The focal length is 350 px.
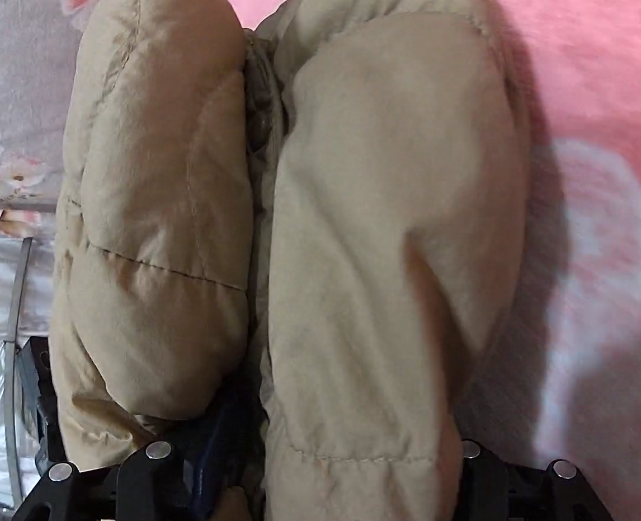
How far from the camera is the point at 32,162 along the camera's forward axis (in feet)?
2.056

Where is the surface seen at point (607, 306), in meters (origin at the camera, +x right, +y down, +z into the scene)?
(0.069, 0.009, 0.062)

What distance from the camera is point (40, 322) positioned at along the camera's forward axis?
2.356 ft

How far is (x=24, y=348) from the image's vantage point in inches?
8.22

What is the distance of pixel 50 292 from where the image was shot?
0.767m

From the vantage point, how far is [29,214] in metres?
0.722

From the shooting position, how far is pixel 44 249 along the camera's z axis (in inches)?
31.11

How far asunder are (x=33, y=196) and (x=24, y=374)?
829 millimetres

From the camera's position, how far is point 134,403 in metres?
0.080

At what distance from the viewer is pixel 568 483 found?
5.2 cm

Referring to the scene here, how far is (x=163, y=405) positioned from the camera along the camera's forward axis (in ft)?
0.272

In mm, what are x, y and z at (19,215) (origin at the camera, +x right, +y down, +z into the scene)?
(-845, -156, 701)

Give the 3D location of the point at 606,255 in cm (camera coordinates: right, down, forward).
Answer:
(6.9, -0.3, 6.3)
